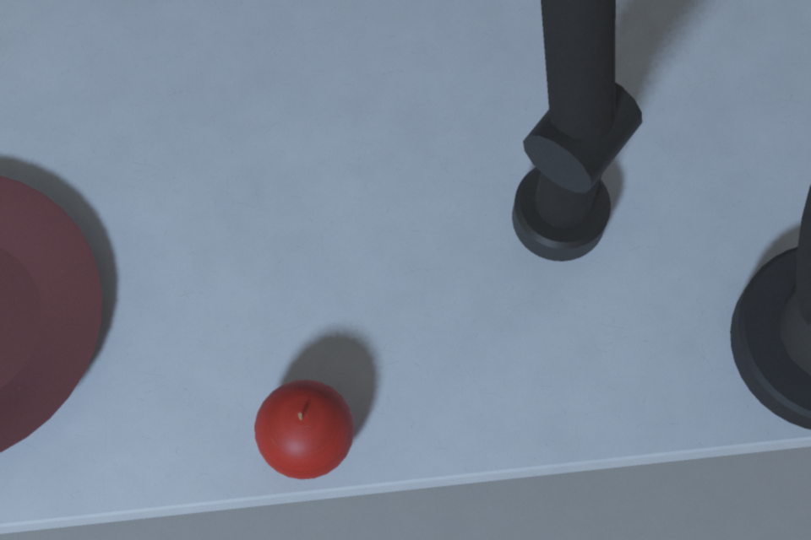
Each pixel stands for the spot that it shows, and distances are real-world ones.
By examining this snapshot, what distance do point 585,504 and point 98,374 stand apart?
0.960 m

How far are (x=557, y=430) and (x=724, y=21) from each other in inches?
15.31

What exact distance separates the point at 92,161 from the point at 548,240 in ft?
1.238

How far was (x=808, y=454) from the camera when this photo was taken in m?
1.852

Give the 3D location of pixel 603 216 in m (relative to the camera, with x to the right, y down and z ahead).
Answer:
(0.154, -0.042, 1.041)

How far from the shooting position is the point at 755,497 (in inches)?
72.10

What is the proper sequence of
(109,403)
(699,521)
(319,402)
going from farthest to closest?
1. (699,521)
2. (109,403)
3. (319,402)

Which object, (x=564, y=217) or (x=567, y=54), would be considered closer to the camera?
(x=567, y=54)

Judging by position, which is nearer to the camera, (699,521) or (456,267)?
(456,267)

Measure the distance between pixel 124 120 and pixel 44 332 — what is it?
0.631 ft

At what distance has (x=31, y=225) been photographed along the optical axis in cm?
106.2

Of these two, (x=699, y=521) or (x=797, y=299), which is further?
(x=699, y=521)

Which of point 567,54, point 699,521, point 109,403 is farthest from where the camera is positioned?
point 699,521

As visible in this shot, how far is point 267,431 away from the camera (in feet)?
3.142

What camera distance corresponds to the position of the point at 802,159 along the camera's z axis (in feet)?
3.597

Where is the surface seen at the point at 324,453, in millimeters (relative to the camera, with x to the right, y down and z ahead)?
(-57, 131, 955)

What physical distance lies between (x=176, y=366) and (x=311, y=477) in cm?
14.8

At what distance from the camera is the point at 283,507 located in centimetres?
182.7

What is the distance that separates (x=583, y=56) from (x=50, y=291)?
0.476 metres

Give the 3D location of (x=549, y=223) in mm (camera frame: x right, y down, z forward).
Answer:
(111, -36, 1037)

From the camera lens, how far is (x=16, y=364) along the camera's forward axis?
103.2 centimetres

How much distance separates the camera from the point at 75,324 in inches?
40.62

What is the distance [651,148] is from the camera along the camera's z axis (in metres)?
1.100
